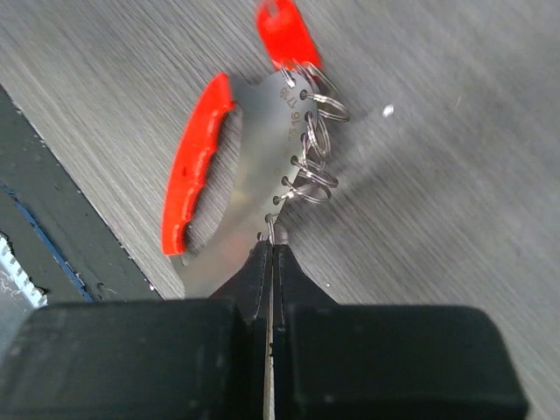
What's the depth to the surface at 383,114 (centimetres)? I'd estimate 16.2 centimetres.
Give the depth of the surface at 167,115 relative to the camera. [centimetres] Close to 20.7 centimetres.
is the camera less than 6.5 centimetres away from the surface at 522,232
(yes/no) No
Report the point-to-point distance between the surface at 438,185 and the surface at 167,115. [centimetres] The distance is about 15.7 centimetres.
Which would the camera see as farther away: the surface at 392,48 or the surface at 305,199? My answer is the surface at 305,199.
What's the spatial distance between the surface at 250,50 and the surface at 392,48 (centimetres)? I'd say 7.2 centimetres.
